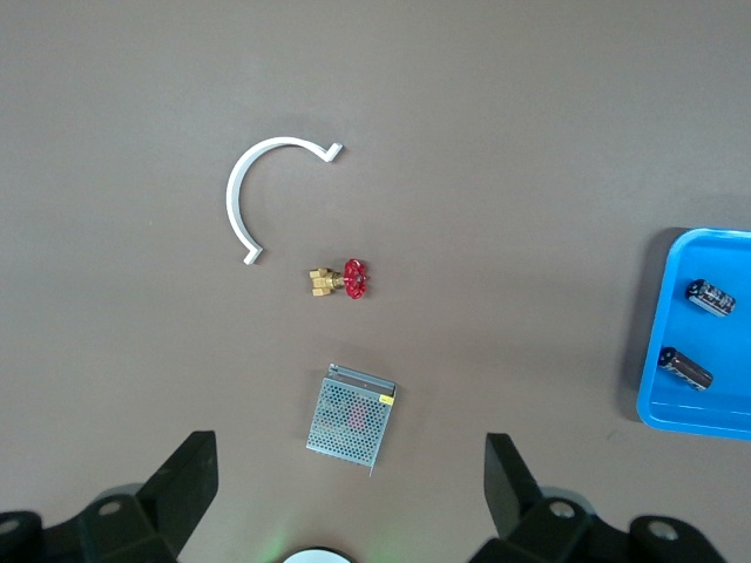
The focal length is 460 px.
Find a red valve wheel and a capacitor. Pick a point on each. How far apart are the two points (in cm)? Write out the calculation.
Red valve wheel: at (356, 270), depth ≈ 57.9 cm
Capacitor: at (671, 360), depth ≈ 57.6 cm
Gap across the image ≈ 41.9 cm
Depth gap = 57.9 − 57.6 = 0.3 cm
Straight-line distance = √(gap across the image² + depth gap²) = √(41.9² + 0.3²) = 41.9 cm
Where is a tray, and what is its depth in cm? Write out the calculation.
Location: (716, 255)
Opposite edges: (694, 229), (694, 433)
Span in the image = 433 − 229 = 204 px
Real span ≈ 26.6 cm
Distance from the camera = focal length × real span / span in the image = 460 × 26.6 / 204 = 60.0 cm
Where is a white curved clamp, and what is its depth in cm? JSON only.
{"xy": [279, 141], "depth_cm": 58.3}
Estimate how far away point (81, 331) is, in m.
0.676
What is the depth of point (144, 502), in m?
0.114
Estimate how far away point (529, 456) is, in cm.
64.3
